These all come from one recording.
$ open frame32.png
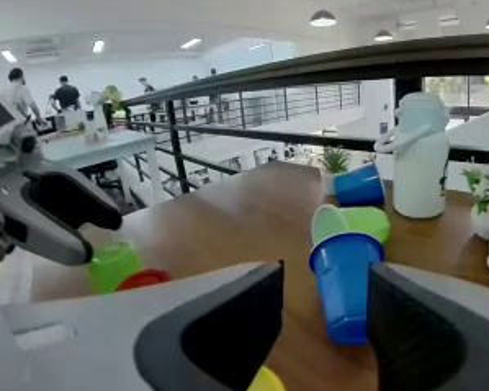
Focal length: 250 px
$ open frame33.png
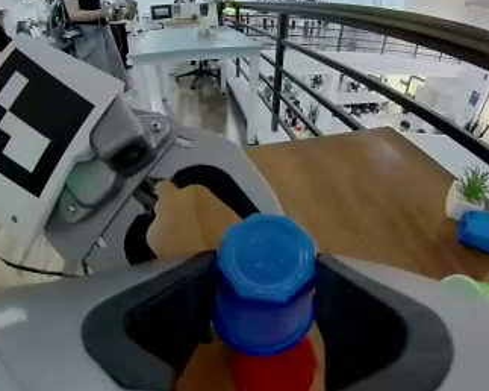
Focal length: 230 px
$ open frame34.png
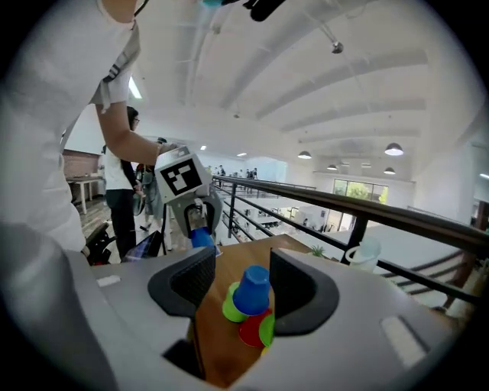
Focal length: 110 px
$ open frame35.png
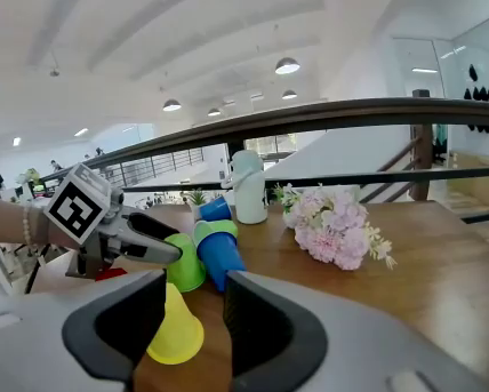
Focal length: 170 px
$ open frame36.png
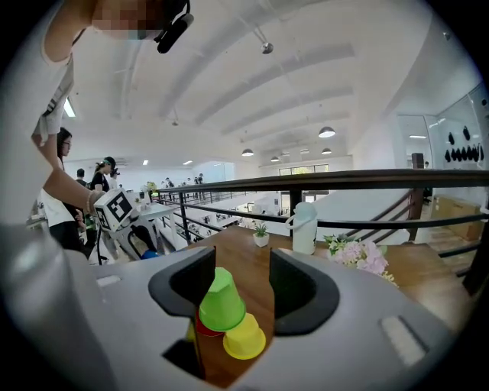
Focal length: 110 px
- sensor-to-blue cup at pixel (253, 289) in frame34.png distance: 15.5 centimetres
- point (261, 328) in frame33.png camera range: 10.3 centimetres
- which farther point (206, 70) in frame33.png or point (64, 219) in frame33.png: point (206, 70) in frame33.png
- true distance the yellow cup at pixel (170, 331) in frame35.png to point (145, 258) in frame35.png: 10.0 centimetres
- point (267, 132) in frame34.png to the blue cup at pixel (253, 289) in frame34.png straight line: 520.6 centimetres
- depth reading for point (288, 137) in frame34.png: 473.4 centimetres
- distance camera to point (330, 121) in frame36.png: 338.6 centimetres
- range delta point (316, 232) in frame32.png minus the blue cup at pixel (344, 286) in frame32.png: 11.8 centimetres
